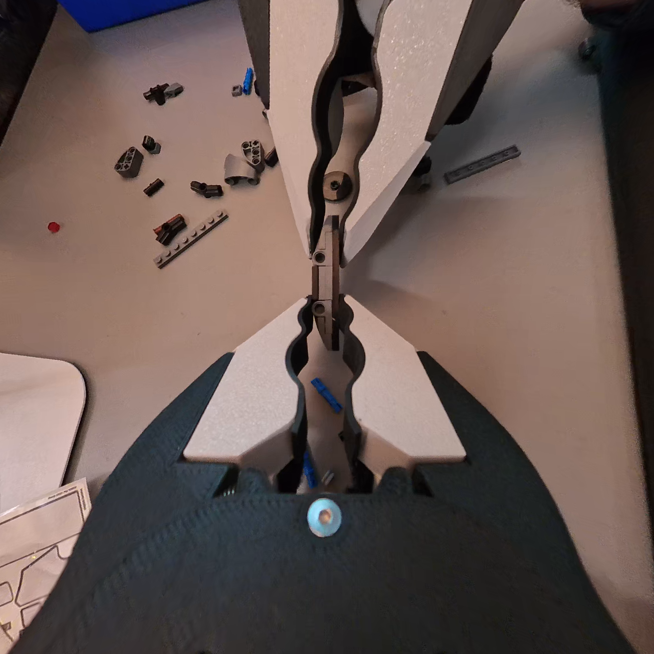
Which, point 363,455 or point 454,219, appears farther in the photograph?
point 454,219

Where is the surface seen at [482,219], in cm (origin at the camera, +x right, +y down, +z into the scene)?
(10.0, -6.9, 17.6)

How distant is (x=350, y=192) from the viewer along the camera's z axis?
0.195m

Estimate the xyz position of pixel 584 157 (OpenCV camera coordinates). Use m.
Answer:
(0.163, -0.107, 0.174)

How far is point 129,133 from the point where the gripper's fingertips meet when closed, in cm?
25.0

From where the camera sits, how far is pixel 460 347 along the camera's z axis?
0.161 metres

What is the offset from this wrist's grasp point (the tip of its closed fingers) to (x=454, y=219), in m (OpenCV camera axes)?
(0.083, -0.055, 0.027)

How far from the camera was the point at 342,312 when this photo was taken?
129mm

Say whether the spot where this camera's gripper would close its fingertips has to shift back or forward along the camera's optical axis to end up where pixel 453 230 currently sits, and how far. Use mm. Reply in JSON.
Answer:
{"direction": "forward", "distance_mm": 26}

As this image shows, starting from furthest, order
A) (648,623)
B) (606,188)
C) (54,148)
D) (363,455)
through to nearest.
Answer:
(54,148), (606,188), (648,623), (363,455)

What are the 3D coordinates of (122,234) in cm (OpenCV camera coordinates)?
(-16.2, -7.3, 21.8)

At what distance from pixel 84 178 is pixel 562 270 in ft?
1.213

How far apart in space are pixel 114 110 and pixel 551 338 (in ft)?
1.287

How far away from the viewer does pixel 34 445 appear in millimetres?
184

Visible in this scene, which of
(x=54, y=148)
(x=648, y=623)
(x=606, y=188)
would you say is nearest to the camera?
(x=648, y=623)

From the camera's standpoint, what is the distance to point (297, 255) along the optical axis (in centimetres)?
19.1

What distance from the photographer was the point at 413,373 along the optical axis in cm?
8.6

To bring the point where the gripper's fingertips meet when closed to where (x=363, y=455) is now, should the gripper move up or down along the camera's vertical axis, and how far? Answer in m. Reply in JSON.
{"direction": "down", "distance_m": 0.049}

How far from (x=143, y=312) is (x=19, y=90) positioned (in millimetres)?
302

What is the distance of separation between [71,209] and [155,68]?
0.506 feet

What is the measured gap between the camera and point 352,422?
0.071 metres

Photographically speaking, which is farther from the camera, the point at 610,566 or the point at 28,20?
the point at 28,20

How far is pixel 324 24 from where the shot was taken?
0.302ft

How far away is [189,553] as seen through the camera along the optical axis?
4.5 cm

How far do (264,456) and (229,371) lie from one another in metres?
0.031

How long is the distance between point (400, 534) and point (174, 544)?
38mm
